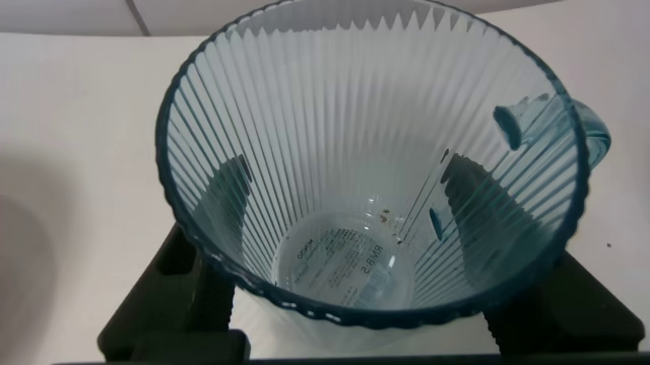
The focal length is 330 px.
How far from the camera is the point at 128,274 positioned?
0.167 m

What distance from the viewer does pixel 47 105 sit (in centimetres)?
22.7

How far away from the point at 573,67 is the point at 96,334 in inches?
13.06

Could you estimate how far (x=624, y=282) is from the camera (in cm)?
15.8

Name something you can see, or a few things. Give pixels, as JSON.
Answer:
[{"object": "cup", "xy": [376, 121]}]

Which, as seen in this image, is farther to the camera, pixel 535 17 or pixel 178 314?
pixel 535 17

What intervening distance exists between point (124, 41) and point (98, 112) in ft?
0.244

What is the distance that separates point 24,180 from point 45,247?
2.01 inches

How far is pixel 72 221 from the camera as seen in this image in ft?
0.598

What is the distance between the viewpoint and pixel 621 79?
222 millimetres

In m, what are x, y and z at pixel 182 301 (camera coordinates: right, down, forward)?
(-0.029, 0.026, 0.070)

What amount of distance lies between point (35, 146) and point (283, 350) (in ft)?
0.666

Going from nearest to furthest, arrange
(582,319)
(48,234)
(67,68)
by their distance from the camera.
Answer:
(582,319)
(48,234)
(67,68)

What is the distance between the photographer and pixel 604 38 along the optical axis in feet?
0.796

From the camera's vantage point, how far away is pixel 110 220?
0.182m

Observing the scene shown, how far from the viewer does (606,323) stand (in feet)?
0.211

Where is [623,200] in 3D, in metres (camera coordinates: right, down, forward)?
(0.167, 0.010, 0.178)

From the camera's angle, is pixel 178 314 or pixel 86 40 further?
pixel 86 40
